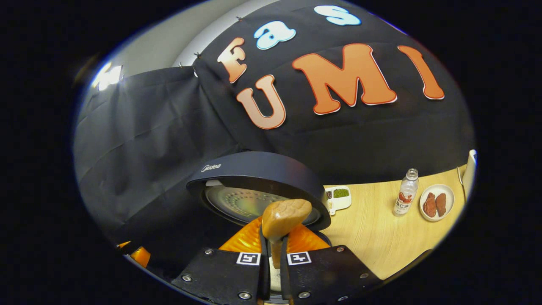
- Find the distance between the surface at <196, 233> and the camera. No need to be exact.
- around 79 cm
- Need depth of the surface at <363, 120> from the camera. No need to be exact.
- around 44 cm
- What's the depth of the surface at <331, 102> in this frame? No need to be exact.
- around 48 cm
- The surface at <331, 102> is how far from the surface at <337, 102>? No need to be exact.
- around 2 cm
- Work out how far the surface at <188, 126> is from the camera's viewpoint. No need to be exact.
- around 78 cm
